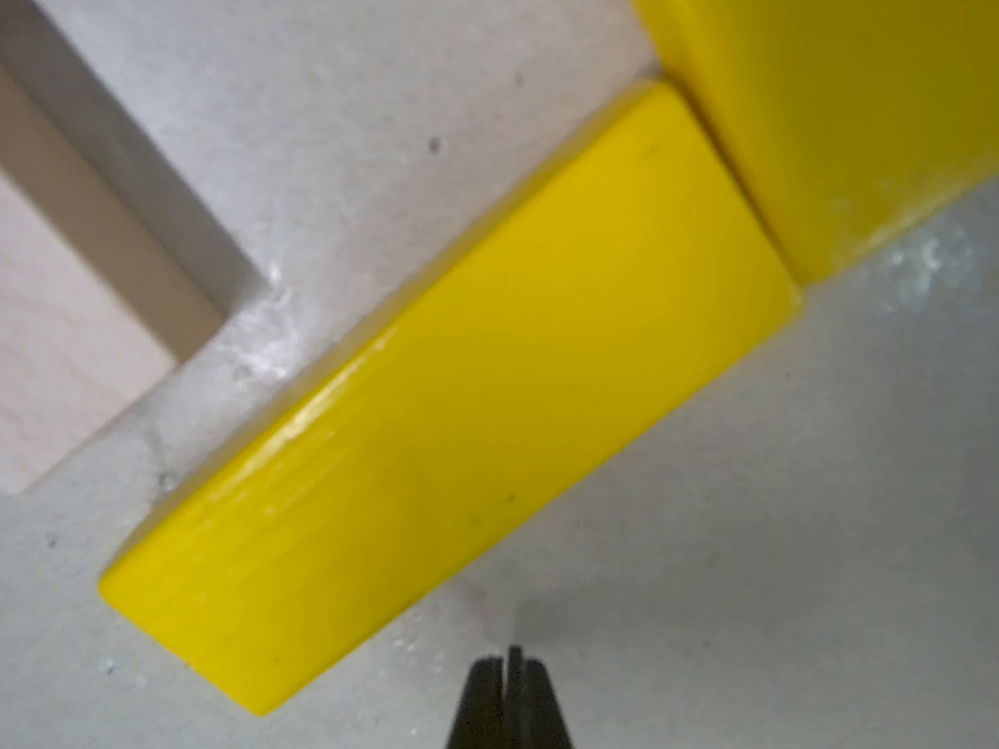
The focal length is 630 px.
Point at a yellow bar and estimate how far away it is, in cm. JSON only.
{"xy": [592, 307], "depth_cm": 7.0}
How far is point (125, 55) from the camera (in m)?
0.074
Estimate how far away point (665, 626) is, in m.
0.105
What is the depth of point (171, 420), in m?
0.089
